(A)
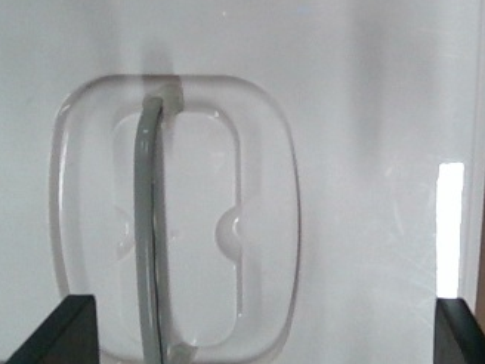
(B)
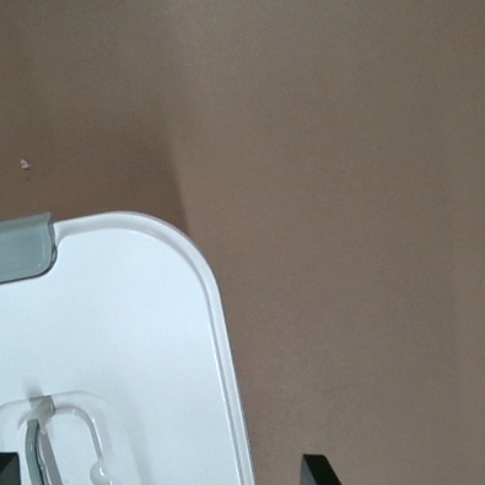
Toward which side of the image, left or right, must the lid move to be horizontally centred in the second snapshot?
right
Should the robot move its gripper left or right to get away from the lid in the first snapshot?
left
